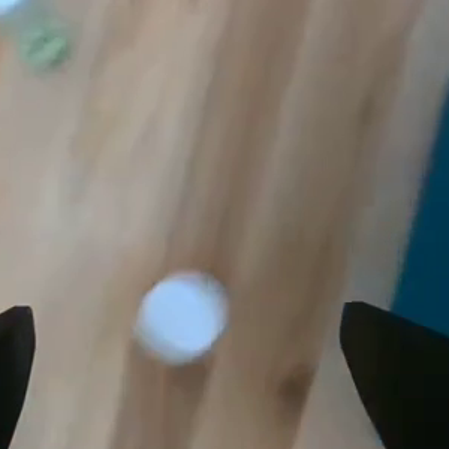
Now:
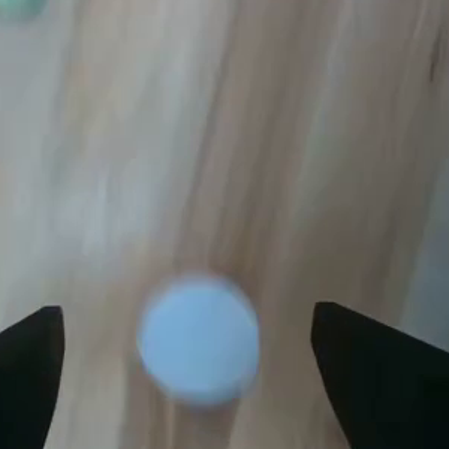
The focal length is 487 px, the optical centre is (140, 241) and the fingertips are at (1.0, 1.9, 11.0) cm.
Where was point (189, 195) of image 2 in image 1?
[178, 209]
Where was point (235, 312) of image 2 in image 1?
[212, 299]
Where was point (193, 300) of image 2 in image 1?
[179, 289]
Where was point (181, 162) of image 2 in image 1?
[172, 185]
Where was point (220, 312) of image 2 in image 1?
[200, 299]
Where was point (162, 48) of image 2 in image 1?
[159, 98]
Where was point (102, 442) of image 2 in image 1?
[106, 407]
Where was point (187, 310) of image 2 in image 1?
[175, 296]
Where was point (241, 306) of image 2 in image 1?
[217, 294]
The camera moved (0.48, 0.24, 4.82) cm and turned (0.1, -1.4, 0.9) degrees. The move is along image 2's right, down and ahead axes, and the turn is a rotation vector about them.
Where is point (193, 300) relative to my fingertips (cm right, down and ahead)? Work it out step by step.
Match in image 1: (179, 289)
Lens distortion: small
Without the rotation = (179, 289) rotated by (-0.1, 1.4, -0.9) degrees = (192, 289)
Parallax in y = 289 - 300 = -11 px
Pixels from centre = 289 - 241 = 48 px
Depth = (focal length * move down - pixels from centre * move ahead) / parallax = (487 * 0.24 - 48 * 4.82) / (-11) = (116.88 - 231.36) / (-11) = -114.48 / (-11) = 10.4 cm
Right of the camera = (x - centre x) * depth / focal length = (193 - 140) * 10.4 / 487 = 1.1 cm
Down from the camera = (y - centre y) * depth / focal length = (300 - 241) * 10.4 / 487 = 1.3 cm
From the fingertips = (right, down, depth) - fingertips = (1.1, 1.3, 10.4) - (1.0, 1.9, 11.0) = (0.1, -0.6, -0.6) cm
If I closed now, would that point be between the fingertips? yes
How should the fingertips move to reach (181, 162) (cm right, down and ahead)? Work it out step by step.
Match in image 1: (172, 185)
Lens distortion: small
Without the rotation = (172, 185) rotated by (-0.1, 1.4, -0.9) degrees = (183, 185)
Parallax in y = 185 - 162 = 23 px
Pixels from centre = 185 - 241 = -56 px
Depth = (focal length * move down - pixels from centre * move ahead) / parallax = (487 * 0.24 - (-56) * 4.82) / 23 = (116.88 - (-269.92)) / 23 = 386.8 / 23 = 16.8 cm
Right of the camera = (x - centre x) * depth / focal length = (181 - 140) * 16.8 / 487 = 1.4 cm
Down from the camera = (y - centre y) * depth / focal length = (162 - 241) * 16.8 / 487 = -2.7 cm
From the fingertips = (right, down, depth) - fingertips = (1.4, -2.7, 16.8) - (1.0, 1.9, 11.0) = (0.4, -4.6, 5.8) cm
If I closed now, would that point be between the fingertips? no
